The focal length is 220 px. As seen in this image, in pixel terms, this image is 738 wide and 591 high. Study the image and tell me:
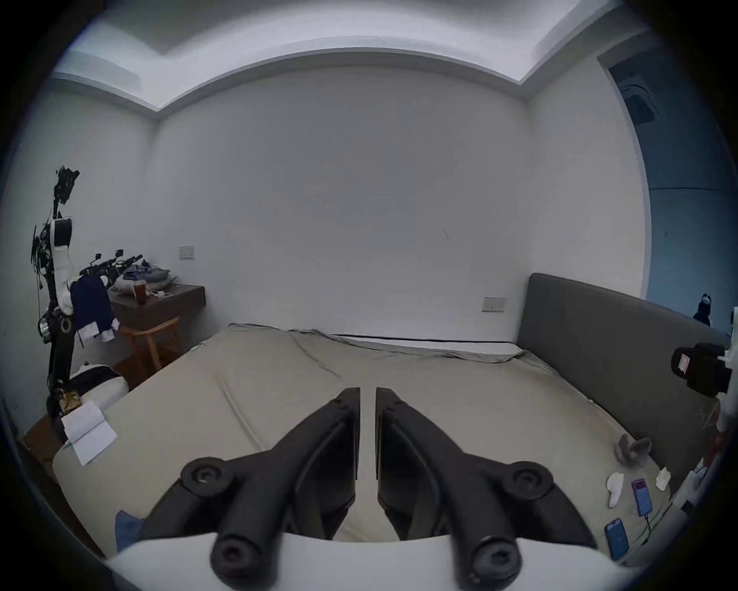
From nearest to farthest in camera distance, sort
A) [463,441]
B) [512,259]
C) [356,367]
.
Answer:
[463,441] < [356,367] < [512,259]

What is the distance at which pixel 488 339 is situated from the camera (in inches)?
52.96

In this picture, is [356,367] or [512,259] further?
[512,259]

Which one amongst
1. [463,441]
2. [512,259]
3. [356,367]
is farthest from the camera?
[512,259]

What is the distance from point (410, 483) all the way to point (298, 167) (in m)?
1.434

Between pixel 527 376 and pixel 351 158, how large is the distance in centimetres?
153.4

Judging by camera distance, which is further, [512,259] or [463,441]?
[512,259]

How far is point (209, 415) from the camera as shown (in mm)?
529

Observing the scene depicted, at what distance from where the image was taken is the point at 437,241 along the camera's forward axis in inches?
47.56

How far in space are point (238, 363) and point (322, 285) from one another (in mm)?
651

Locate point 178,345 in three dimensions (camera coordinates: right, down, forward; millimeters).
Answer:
(-1321, 339, 1112)

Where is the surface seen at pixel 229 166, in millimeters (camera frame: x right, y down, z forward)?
(-946, -878, 1114)

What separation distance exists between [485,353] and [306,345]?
103.2 centimetres

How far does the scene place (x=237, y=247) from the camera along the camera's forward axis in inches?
48.84

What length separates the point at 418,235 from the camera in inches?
47.43

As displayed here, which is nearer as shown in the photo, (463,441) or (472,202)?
(463,441)

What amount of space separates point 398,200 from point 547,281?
40.19 inches

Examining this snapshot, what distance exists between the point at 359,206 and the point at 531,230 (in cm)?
112.8

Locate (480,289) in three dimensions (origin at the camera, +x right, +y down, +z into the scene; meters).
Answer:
(0.697, -0.046, 1.264)

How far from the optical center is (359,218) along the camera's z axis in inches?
47.05

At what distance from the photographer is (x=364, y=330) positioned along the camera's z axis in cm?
134.0

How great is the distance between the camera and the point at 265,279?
4.214 feet

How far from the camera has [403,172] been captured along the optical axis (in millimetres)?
1125
